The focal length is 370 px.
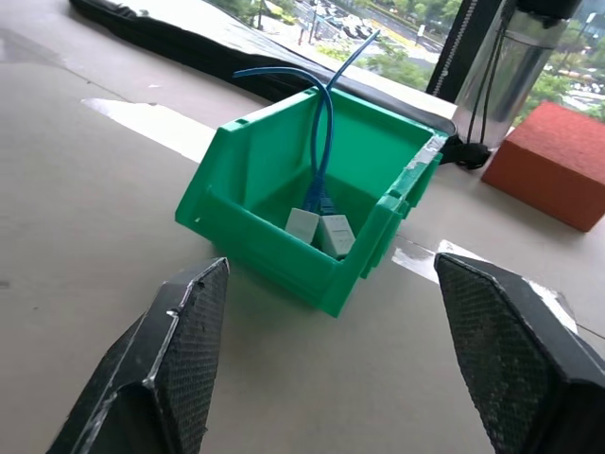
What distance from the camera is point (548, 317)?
0.066 metres

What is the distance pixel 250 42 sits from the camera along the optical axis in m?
0.528

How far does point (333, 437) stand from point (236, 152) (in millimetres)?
172

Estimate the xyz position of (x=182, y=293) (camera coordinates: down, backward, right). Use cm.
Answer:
(1.3, -7.5, -2.3)

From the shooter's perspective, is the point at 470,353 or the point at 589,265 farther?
the point at 589,265

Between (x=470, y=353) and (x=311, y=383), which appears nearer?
(x=470, y=353)

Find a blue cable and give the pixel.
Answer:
[322,143]

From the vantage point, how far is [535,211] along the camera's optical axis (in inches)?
15.90

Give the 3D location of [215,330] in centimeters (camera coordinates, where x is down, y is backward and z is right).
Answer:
(2.5, -9.1, -2.0)

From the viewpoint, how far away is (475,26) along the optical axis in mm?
717

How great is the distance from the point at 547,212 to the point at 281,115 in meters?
0.320

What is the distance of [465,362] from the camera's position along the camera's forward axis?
0.086 metres

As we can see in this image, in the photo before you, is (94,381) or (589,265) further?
(589,265)

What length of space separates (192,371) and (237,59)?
0.486 meters

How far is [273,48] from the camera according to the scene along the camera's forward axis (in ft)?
1.740

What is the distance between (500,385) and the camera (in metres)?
0.071

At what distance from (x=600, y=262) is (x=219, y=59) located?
0.489 m

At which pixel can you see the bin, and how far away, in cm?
(283, 189), 31.3 cm

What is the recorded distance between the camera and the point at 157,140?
356 millimetres
